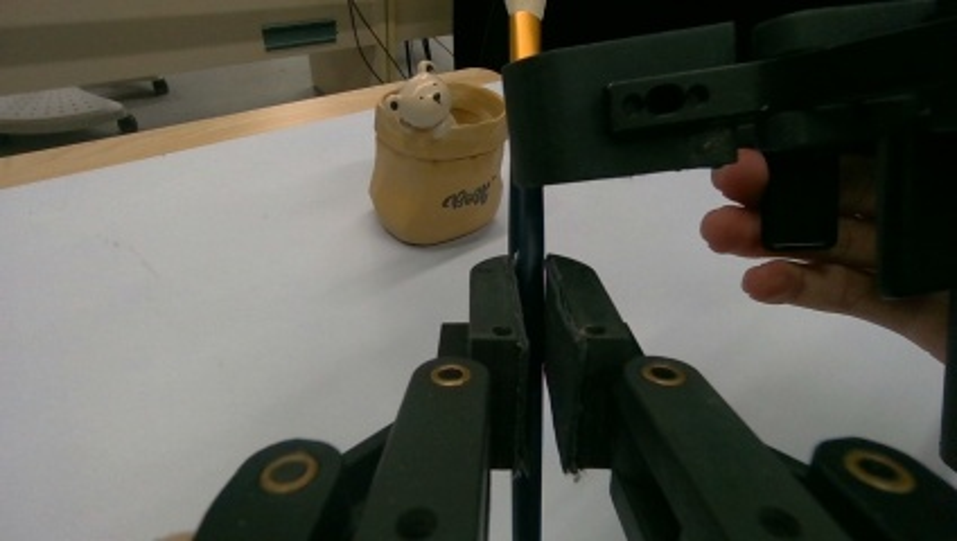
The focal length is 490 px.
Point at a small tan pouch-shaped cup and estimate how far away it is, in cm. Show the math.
Pixel: (436, 174)
Edges: (374, 160), (501, 168)
Apparent span = sqrt((501 - 374)^2 + (168 - 160)^2) = 127 px
Real span ≈ 7.5 cm
Distance = focal length * real span / apparent span = 490 * 7.5 / 127 = 28.9 cm
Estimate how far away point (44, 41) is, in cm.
106.0
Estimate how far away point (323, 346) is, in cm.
24.0
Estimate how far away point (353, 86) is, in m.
1.722
